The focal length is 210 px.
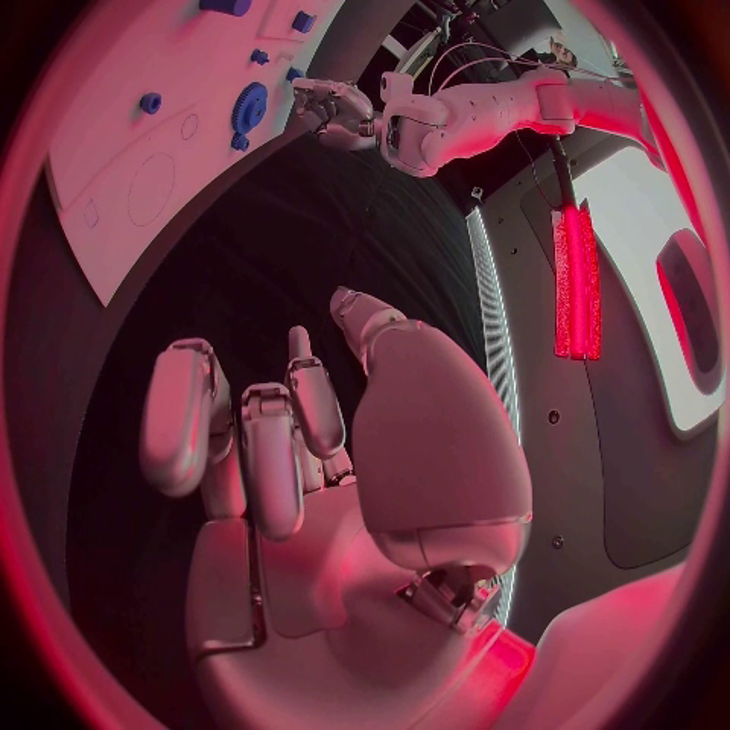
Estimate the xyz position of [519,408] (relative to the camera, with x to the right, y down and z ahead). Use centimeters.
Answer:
(120.1, 26.1, 125.6)

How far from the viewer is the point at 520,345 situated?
4.590 ft

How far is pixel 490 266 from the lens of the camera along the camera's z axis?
6.271 feet

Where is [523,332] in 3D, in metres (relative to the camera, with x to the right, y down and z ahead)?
(1.395, -0.220, 1.407)

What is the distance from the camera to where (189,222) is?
0.711 ft

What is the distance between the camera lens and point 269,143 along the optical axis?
29.6 cm

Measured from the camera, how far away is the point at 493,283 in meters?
1.800

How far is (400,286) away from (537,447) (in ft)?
4.154

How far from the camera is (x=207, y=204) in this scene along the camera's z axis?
0.238m

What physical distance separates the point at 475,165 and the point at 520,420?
9.122 feet

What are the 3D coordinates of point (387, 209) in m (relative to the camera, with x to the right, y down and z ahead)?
(0.181, -0.799, 1.172)

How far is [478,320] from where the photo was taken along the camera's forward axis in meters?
1.614

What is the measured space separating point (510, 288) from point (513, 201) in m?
1.171

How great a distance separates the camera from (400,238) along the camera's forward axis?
1167 mm

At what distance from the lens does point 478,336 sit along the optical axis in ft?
4.988
